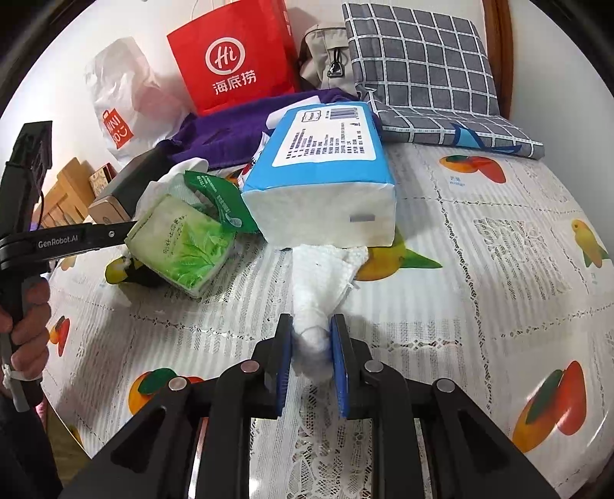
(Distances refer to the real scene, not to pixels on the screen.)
**Question:** The point at (491, 385) from the point at (481, 166), distance? Answer in a sentence.
**Answer:** It's about 225 millimetres.

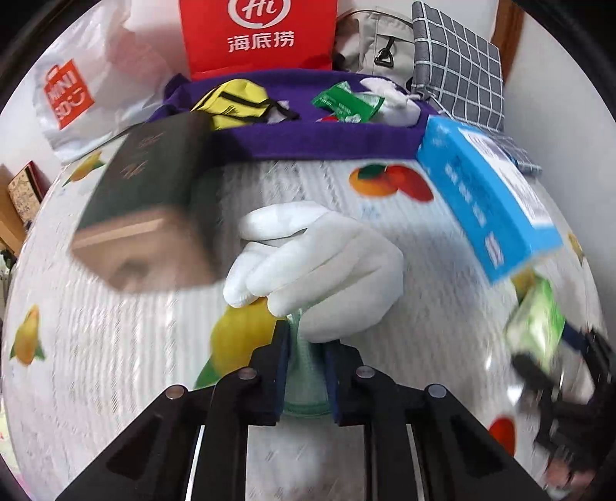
**Question:** The point at (134, 326) from the point at (169, 101), distance? Answer in a sentence.
**Answer:** It's about 280 millimetres.

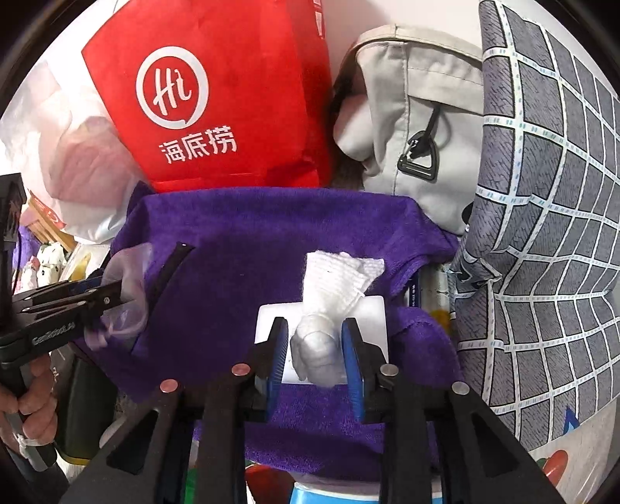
**Question:** The point at (399, 224) from the point at (467, 332), distance? Answer in a sentence.
**Answer:** It's about 96 millimetres.

